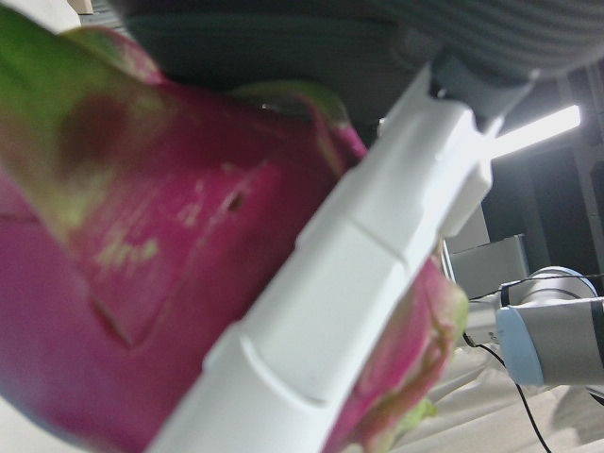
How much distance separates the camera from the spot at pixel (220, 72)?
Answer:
The distance from the camera to the spot at pixel (220, 72) is 0.095m.
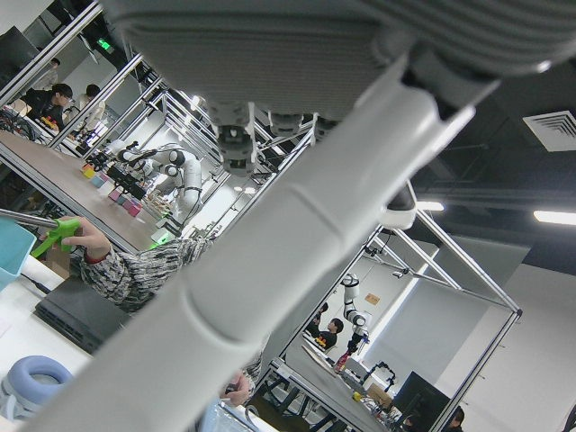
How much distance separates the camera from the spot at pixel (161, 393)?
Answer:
The distance from the camera to the spot at pixel (161, 393) is 0.071m.
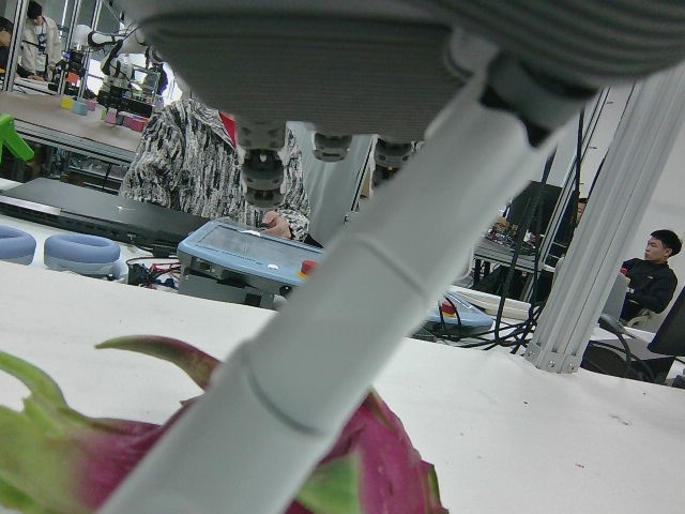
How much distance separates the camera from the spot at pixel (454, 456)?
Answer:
The distance from the camera to the spot at pixel (454, 456) is 0.365m.
